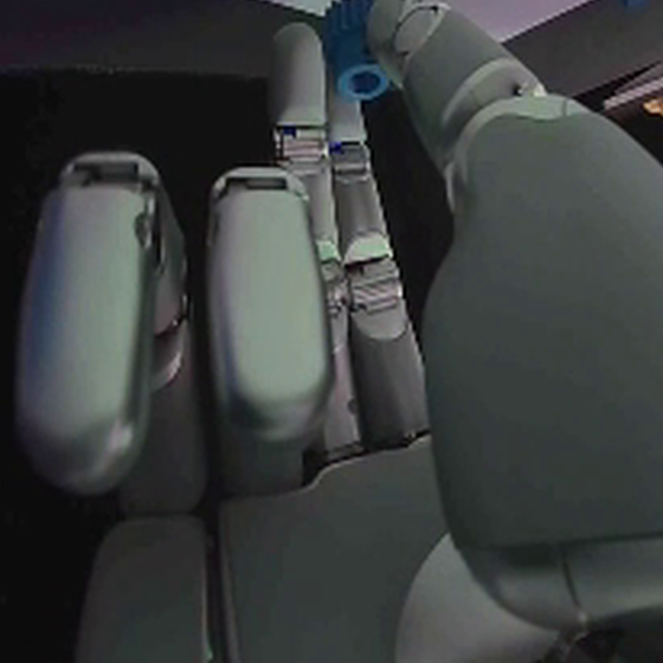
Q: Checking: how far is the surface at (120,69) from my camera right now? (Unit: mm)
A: 159
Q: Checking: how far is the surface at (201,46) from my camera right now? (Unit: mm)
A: 163
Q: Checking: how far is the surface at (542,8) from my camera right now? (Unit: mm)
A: 189
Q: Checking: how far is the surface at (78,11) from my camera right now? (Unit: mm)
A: 117
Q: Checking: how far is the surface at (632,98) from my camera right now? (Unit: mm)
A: 1153
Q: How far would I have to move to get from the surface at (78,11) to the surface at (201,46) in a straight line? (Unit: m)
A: 0.057
